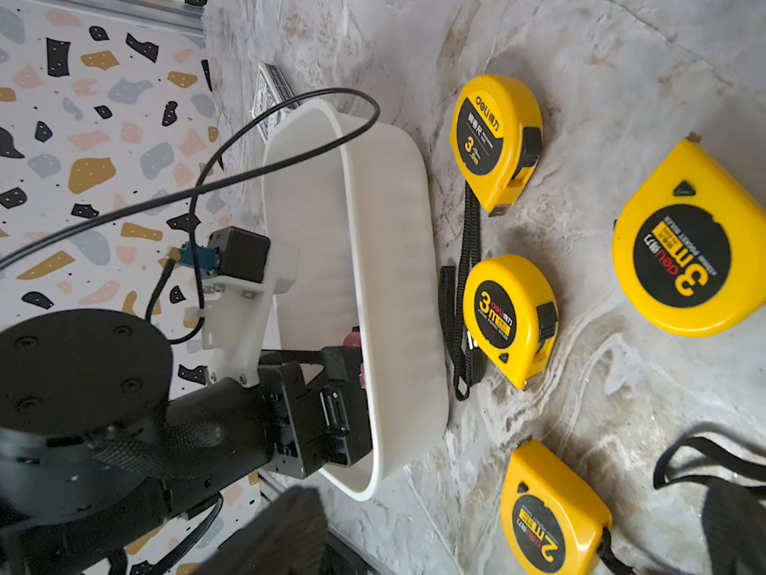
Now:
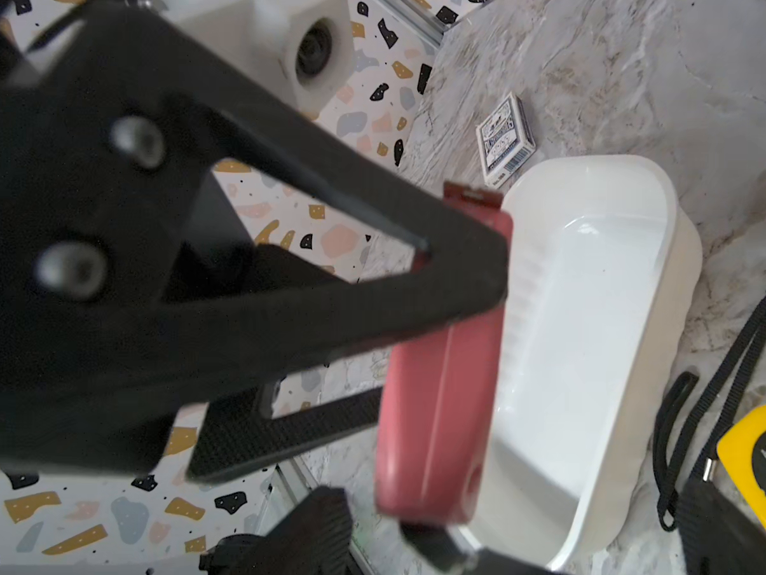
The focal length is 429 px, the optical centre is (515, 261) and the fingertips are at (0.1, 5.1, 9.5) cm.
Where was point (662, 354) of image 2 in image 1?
[411, 262]
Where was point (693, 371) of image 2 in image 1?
[449, 262]
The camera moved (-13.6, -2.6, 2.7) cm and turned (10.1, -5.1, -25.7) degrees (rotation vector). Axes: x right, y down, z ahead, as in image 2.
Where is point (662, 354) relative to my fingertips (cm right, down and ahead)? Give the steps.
In image 1: (411, 262)
Lens distortion: small
Without the rotation = (411, 262) rotated by (-10.1, 5.1, 25.7) degrees = (442, 299)
Disparity in x = 442 − 662 = -220 px
Pixels from centre = 442 − 515 = -73 px
Depth = (focal length × move right − pixels from centre × move ahead) ÷ disparity = (429 × (-13.6) − (-73) × 2.7) ÷ (-220) = (-5834.4 − (-197.1)) ÷ (-220) = -5637.3 ÷ (-220) = 25.6 cm
Right of the camera ≈ 8.8 cm
Down from the camera ≈ 5.2 cm
From the fingertips = (right, down, depth) − fingertips = (8.8, 5.2, 25.6) − (0.1, 5.1, 9.5) = (8.7, 0.1, 16.1) cm
Between the fingers? no
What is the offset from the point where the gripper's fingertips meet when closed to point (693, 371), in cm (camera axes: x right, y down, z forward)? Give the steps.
In image 1: (449, 262)
Lens distortion: small
Without the rotation = (449, 262) rotated by (-10.1, 5.1, 25.7) degrees = (475, 315)
Disparity in x = 475 − 693 = -218 px
Pixels from centre = 475 − 515 = -40 px
Depth = (focal length × move right − pixels from centre × move ahead) ÷ disparity = (429 × (-13.6) − (-40) × 2.7) ÷ (-218) = (-5834.4 − (-108)) ÷ (-218) = -5726.4 ÷ (-218) = 26.3 cm
Right of the camera ≈ 10.9 cm
Down from the camera ≈ 6.2 cm
From the fingertips = (right, down, depth) − fingertips = (10.9, 6.2, 26.3) − (0.1, 5.1, 9.5) = (10.8, 1.1, 16.8) cm
Between the fingers? no
